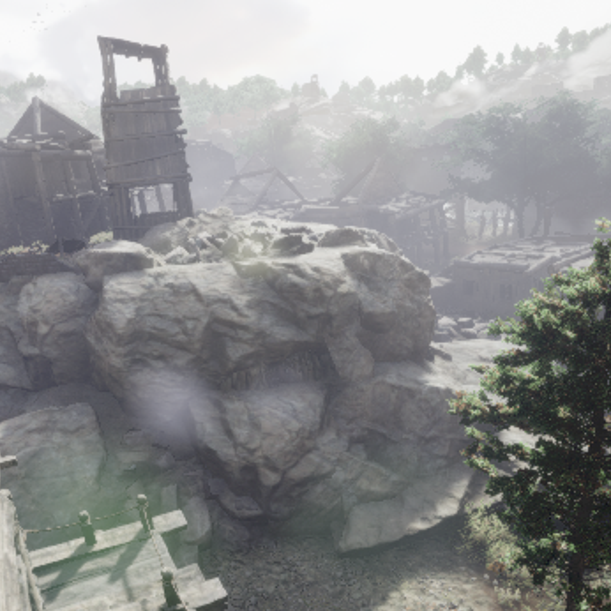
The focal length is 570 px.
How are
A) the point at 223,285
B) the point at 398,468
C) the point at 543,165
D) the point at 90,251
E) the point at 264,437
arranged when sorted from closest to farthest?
1. the point at 264,437
2. the point at 398,468
3. the point at 223,285
4. the point at 90,251
5. the point at 543,165

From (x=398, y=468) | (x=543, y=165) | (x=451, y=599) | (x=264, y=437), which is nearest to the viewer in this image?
(x=451, y=599)

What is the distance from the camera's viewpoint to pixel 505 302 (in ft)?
111

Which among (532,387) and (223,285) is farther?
(223,285)

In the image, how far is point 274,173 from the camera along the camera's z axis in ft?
159

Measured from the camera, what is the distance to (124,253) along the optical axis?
17838 mm

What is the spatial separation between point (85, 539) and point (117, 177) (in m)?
18.3

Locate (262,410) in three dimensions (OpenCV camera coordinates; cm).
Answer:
(-125, 286, 1530)

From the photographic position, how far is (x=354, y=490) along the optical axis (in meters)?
15.1

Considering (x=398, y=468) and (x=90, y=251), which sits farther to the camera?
(x=90, y=251)

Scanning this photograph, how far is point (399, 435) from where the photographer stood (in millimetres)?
16605

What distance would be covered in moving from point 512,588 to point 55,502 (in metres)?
11.1

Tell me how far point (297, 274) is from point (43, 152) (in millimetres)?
17516

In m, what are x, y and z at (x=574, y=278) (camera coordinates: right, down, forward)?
(4.55, -0.47, 10.69)

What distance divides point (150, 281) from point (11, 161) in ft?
53.0

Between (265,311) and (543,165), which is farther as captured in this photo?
(543,165)

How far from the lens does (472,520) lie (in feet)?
47.7

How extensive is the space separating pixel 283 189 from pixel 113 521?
57198 mm

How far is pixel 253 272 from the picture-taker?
17850 mm

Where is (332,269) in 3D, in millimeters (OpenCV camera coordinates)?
(697, -1074, 17218)

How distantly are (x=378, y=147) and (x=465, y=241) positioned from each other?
1232cm

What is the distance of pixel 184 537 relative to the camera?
13.8 m

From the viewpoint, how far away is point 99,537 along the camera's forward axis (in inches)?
411
